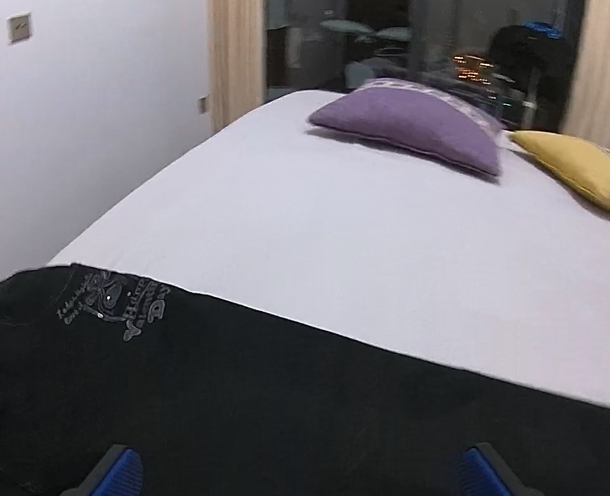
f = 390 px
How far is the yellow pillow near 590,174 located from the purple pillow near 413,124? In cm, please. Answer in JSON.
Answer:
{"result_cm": 48.8}
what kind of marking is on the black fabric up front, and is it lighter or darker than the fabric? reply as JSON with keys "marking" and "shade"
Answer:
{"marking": "printed lettering and graphic", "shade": "lighter"}
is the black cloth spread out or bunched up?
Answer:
spread out
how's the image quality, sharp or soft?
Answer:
a bit soft and grainy
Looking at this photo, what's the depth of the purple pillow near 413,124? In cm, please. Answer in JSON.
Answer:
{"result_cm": 85.4}
